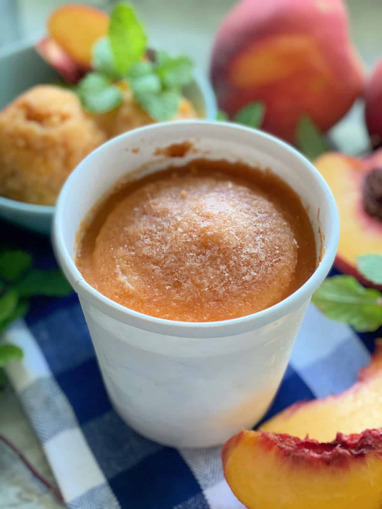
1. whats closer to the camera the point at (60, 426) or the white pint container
white pint container
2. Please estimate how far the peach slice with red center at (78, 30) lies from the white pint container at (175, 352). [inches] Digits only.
8.0
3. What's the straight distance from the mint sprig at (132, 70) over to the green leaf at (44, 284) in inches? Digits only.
4.2
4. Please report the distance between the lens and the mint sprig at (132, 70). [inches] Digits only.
15.5
